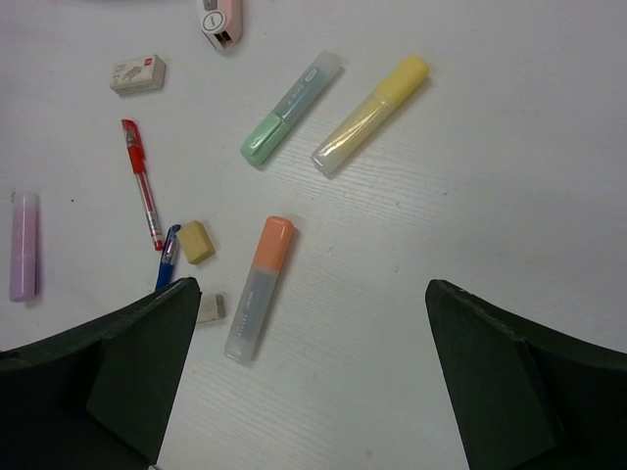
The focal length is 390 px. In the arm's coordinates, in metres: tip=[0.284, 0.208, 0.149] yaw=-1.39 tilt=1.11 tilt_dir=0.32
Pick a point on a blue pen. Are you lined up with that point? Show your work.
Blue pen: at (167, 266)
Spot straight below the gripper: (368, 306)
Error right in the image ≈ -0.175 m
Error up in the image ≈ 0.036 m
Image right, in the arm's axes = (cos(yaw), sin(yaw)) = (cos(-1.39), sin(-1.39)) = (0.180, -0.984)
Image up, in the arm's axes = (-sin(yaw), cos(yaw)) = (0.984, 0.180)
Move = error right × image right + error up × image up = -0.175 × (0.180, -0.984) + 0.036 × (0.984, 0.180) = (0.004, 0.179) m
Target = tip + move = (0.284, 0.208) + (0.004, 0.179) = (0.288, 0.387) m
Distance to move = √(0.004² + 0.179²) = 0.179 m
Lined up (within 0.02 m)? 0.179 ≥ 0.02, so no
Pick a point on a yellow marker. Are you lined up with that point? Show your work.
Yellow marker: at (409, 73)
Spot straight below the gripper: (368, 306)
Error right in the image ≈ 0.042 m
Error up in the image ≈ 0.177 m
Image right, in the arm's axes = (cos(yaw), sin(yaw)) = (cos(-1.39), sin(-1.39)) = (0.180, -0.984)
Image up, in the arm's axes = (-sin(yaw), cos(yaw)) = (0.984, 0.180)
Move = error right × image right + error up × image up = 0.042 × (0.180, -0.984) + 0.177 × (0.984, 0.180) = (0.182, -0.009) m
Target = tip + move = (0.284, 0.208) + (0.182, -0.009) = (0.466, 0.199) m
Distance to move = √(0.182² + (-0.009)²) = 0.182 m
Lined up (within 0.02 m)? 0.182 ≥ 0.02, so no
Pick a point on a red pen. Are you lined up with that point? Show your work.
Red pen: at (131, 132)
Spot straight below the gripper: (368, 306)
Error right in the image ≈ -0.230 m
Error up in the image ≈ 0.174 m
Image right, in the arm's axes = (cos(yaw), sin(yaw)) = (cos(-1.39), sin(-1.39)) = (0.180, -0.984)
Image up, in the arm's axes = (-sin(yaw), cos(yaw)) = (0.984, 0.180)
Move = error right × image right + error up × image up = -0.230 × (0.180, -0.984) + 0.174 × (0.984, 0.180) = (0.130, 0.258) m
Target = tip + move = (0.284, 0.208) + (0.130, 0.258) = (0.414, 0.466) m
Distance to move = √(0.130² + 0.258²) = 0.289 m
Lined up (within 0.02 m)? 0.289 ≥ 0.02, so no
